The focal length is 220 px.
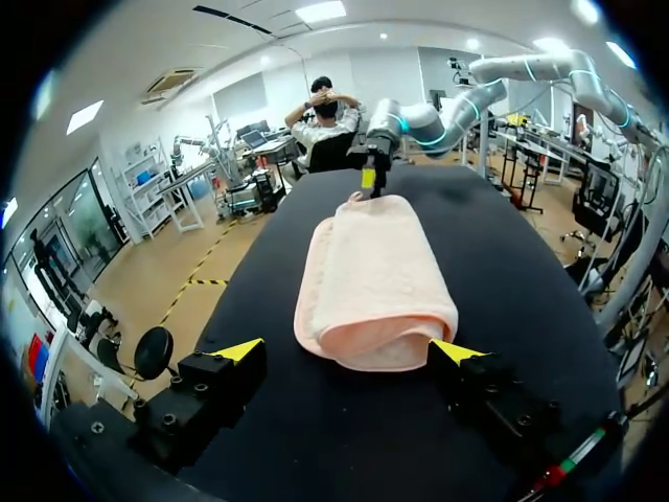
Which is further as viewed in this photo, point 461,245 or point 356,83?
point 356,83

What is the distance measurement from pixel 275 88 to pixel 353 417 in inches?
188.81

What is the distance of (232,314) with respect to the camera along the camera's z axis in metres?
0.337

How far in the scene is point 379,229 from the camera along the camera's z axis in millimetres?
405

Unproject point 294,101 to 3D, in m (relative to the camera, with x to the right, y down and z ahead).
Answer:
(-0.955, -3.049, 3.431)

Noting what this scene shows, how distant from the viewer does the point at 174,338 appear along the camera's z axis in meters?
1.180

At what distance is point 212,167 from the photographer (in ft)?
7.947

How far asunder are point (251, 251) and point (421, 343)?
404mm

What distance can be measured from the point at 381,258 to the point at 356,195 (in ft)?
0.655

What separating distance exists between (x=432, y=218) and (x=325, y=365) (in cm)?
38.6

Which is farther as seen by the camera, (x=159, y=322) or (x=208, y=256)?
(x=208, y=256)

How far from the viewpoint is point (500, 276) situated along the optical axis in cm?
31.0

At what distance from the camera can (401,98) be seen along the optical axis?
3264 mm

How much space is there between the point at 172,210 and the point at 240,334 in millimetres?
3009

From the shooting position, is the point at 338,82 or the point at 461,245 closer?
the point at 461,245

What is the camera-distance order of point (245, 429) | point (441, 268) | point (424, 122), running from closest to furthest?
point (245, 429)
point (441, 268)
point (424, 122)

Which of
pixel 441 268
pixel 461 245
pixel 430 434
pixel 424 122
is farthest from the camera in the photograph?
pixel 424 122

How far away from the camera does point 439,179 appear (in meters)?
0.646

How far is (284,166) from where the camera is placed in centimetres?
209.9

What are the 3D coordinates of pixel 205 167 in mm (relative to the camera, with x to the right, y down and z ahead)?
(-1816, -1203, 2323)

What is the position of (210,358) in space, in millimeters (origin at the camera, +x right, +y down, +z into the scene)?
(-54, 40, 72)

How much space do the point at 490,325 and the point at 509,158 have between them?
2.782 metres

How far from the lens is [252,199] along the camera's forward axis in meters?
2.291
